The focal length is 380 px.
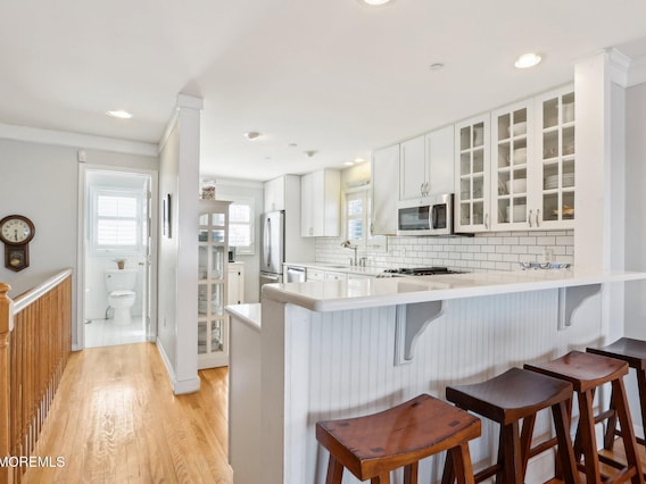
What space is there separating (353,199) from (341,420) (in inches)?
178

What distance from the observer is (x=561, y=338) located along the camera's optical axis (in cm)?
206

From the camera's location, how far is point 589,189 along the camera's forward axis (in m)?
2.24

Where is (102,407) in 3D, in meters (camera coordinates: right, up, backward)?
(-1.59, -1.19, -2.68)

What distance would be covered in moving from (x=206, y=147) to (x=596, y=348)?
406 centimetres

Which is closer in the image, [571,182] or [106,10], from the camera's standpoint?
[106,10]

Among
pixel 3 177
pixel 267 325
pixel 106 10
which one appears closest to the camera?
pixel 267 325

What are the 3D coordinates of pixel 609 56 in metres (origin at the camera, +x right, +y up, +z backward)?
(1.63, 1.06, -2.19)

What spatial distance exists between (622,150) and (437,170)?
4.88 ft

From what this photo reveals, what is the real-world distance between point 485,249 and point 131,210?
546 centimetres

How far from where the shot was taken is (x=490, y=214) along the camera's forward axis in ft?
10.3

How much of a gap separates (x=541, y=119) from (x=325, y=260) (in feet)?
12.6

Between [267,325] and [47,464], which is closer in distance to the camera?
[267,325]

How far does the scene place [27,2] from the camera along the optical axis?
1.79 metres

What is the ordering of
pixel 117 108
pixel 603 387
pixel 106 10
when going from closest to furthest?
pixel 106 10
pixel 603 387
pixel 117 108

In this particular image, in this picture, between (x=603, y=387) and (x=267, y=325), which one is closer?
(x=267, y=325)

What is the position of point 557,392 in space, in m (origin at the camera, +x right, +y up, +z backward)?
(0.84, -0.54, -1.37)

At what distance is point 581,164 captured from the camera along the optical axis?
7.46ft

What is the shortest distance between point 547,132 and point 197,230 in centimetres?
271

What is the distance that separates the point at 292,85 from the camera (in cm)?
268

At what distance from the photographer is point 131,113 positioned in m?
3.30

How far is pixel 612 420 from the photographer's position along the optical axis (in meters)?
2.18

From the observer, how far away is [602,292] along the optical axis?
2213 millimetres
